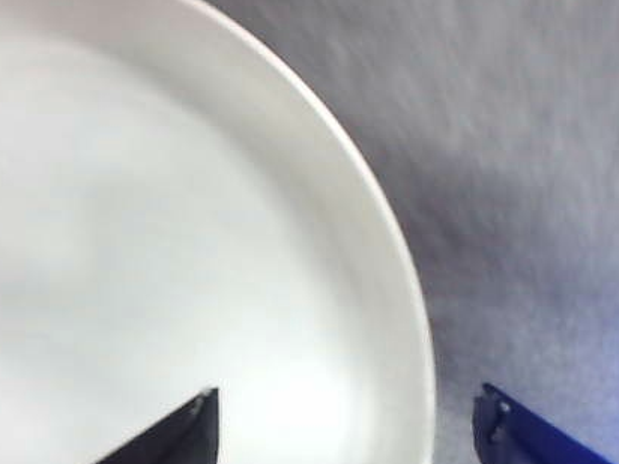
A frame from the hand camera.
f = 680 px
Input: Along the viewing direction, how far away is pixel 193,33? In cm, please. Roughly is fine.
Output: 17
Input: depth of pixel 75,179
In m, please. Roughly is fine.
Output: 0.20
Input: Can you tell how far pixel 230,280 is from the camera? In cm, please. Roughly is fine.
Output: 19
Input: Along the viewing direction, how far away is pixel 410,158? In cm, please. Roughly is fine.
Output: 18
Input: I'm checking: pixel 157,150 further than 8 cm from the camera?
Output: yes
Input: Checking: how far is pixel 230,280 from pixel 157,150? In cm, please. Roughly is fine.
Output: 4
